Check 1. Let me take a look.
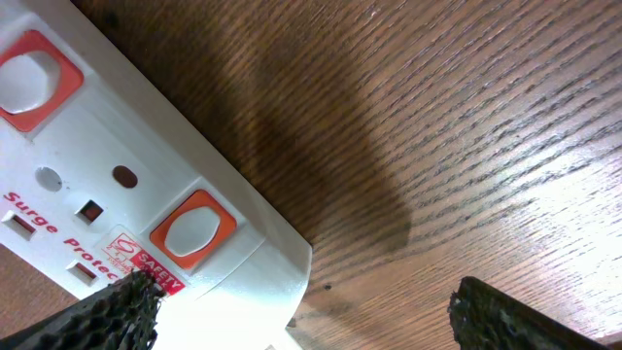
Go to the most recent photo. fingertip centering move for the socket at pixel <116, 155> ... left 5.0 cm, up 4.1 cm
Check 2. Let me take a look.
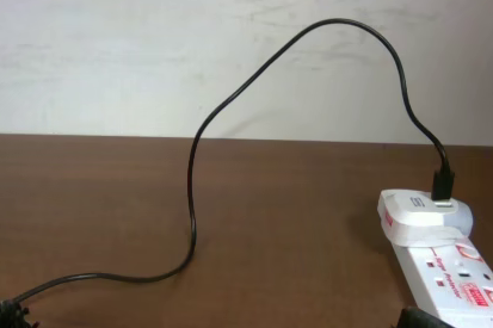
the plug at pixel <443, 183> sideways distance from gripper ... right 20.4 cm
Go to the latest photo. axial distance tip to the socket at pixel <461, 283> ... 17.0 cm
